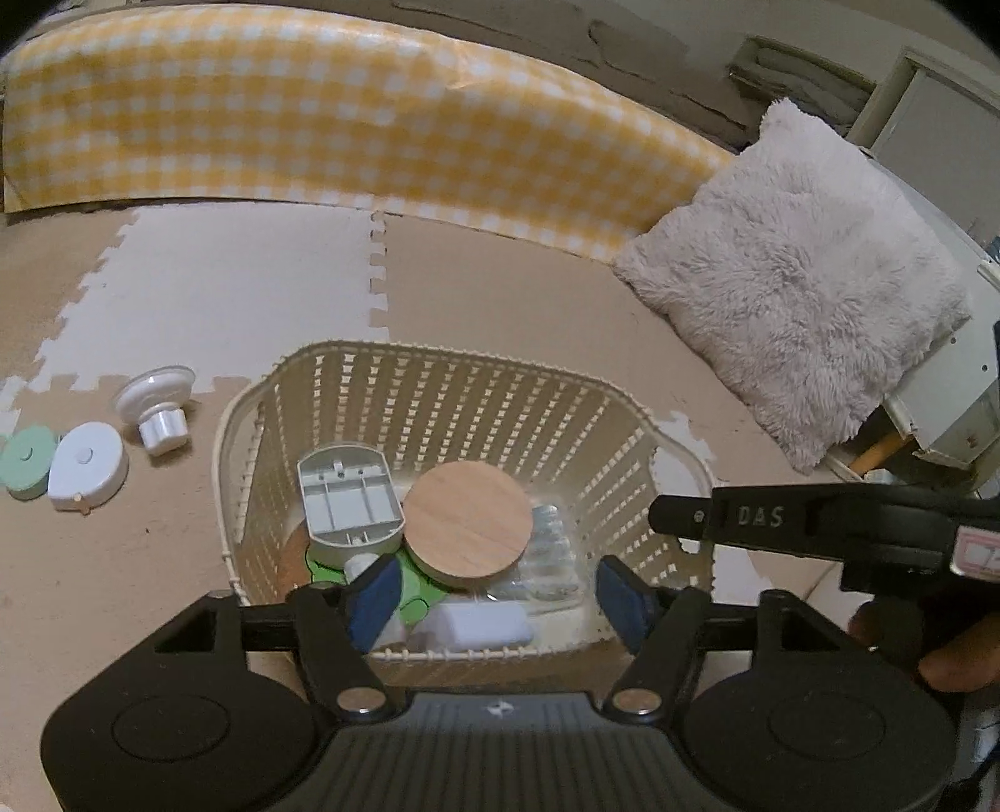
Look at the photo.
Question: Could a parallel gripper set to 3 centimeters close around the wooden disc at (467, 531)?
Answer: No.

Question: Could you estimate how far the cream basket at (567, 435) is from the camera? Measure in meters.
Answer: 0.263 meters.

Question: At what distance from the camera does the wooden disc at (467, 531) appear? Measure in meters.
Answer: 0.227 meters.

